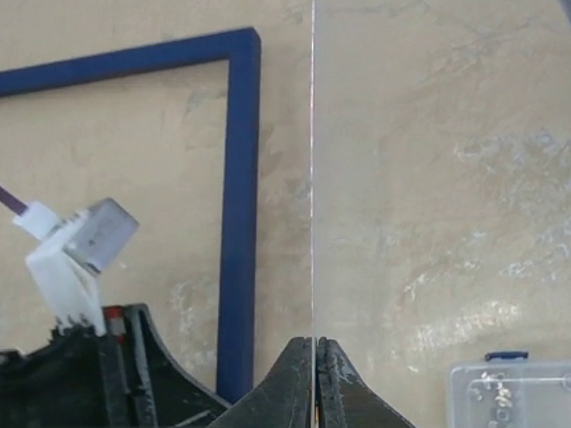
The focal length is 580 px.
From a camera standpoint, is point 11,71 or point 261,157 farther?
point 11,71

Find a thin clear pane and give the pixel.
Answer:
[321,126]

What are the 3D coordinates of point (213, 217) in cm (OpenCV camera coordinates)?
(-6.0, 0.3, 49.4)

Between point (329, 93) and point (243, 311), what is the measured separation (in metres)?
0.202

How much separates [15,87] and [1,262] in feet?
0.554

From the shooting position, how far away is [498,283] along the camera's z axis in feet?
1.404

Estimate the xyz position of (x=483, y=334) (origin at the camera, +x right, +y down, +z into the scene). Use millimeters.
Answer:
(150, 91, 420)

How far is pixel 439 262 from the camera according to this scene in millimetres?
442

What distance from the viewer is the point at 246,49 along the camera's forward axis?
0.517m

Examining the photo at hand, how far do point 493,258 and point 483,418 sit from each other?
12.1cm

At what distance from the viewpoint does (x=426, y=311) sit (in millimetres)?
434

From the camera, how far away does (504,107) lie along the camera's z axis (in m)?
0.466

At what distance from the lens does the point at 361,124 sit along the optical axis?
0.489m

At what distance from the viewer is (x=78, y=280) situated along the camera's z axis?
0.303 m

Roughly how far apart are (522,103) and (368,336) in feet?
0.747

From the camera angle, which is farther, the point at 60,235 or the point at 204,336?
the point at 204,336

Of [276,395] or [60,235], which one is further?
[60,235]

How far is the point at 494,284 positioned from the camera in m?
0.428
